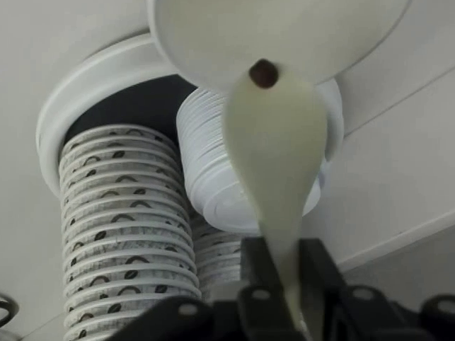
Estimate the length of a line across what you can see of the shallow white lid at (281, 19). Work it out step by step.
Actual span: about 8.8 cm
Endpoints: (149, 19), (398, 19)
Apparent span = 398 - 149 = 249 px
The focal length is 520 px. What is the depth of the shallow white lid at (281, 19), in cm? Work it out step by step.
Depth = focal length * actual span / apparent span = 520 * 8.8 / 249 = 18.4 cm
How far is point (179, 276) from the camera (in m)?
0.33
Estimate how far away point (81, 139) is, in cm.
36.7
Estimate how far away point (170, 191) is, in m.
0.36
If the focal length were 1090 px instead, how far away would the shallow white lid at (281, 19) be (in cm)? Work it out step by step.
Depth = focal length * actual span / apparent span = 1090 * 8.8 / 249 = 38.5 cm
